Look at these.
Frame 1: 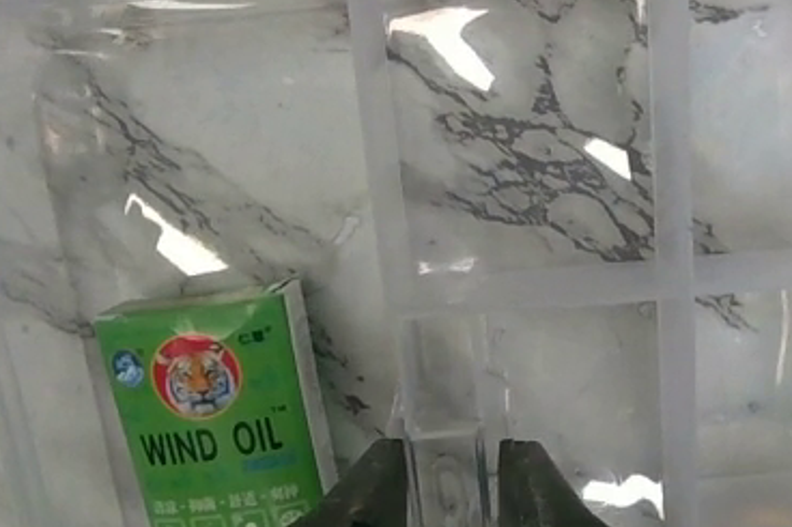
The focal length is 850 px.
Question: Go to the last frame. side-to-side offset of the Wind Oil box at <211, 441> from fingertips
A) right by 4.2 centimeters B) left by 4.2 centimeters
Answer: B) left by 4.2 centimeters

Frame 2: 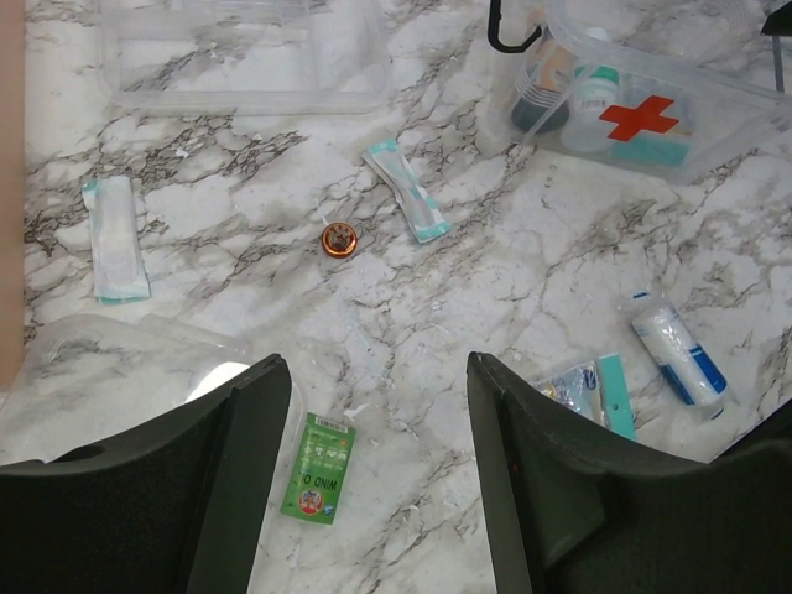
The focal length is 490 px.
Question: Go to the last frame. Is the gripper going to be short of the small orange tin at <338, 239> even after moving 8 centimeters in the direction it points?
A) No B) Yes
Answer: B) Yes

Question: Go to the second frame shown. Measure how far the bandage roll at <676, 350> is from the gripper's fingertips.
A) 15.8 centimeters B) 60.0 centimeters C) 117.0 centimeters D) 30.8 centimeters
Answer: D) 30.8 centimeters

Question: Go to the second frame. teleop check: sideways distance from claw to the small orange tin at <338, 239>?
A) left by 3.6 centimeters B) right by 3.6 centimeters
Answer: A) left by 3.6 centimeters

